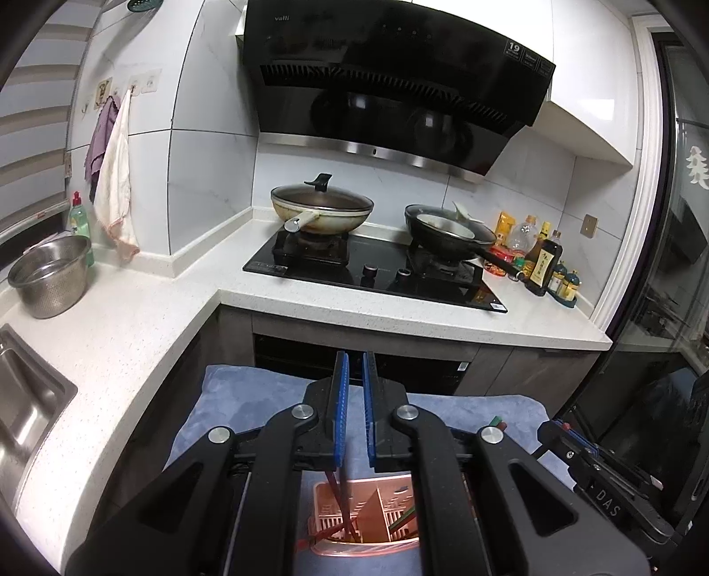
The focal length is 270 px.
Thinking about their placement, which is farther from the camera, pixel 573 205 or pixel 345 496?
pixel 573 205

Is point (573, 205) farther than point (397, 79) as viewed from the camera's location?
Yes

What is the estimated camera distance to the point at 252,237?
879mm

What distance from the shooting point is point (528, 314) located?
745mm

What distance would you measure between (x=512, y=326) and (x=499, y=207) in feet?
2.106

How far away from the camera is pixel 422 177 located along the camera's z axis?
3.309 feet

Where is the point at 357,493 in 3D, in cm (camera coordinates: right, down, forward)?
(0.2, 19.8, 20.7)

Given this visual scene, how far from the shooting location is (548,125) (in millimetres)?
709

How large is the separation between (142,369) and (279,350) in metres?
0.382

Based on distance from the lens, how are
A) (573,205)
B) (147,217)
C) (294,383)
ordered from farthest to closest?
(573,205) > (147,217) > (294,383)

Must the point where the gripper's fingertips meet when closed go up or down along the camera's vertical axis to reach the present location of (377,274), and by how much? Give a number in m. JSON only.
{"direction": "up", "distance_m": 0.071}

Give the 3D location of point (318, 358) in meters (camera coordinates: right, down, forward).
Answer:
(-0.095, 0.181, 0.679)

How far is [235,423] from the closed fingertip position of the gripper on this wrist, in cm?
33.8

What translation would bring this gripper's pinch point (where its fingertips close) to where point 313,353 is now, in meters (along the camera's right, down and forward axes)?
(-0.105, 0.132, 0.542)

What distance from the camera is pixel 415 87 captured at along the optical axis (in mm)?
639

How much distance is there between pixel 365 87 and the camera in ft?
2.256

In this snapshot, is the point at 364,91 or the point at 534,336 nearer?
the point at 534,336

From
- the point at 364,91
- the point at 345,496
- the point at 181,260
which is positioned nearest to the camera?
the point at 345,496

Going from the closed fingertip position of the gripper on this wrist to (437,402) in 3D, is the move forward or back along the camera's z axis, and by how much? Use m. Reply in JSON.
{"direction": "forward", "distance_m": 0.333}

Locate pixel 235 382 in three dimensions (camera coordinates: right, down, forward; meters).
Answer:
(-0.208, 0.165, 0.424)

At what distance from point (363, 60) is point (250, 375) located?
0.807m

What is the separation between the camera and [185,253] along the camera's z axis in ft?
1.952

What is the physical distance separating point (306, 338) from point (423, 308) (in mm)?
296

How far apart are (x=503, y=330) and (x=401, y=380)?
311 millimetres

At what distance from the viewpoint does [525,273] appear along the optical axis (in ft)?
3.196

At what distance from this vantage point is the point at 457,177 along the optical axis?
95.3 centimetres

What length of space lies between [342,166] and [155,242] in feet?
2.414
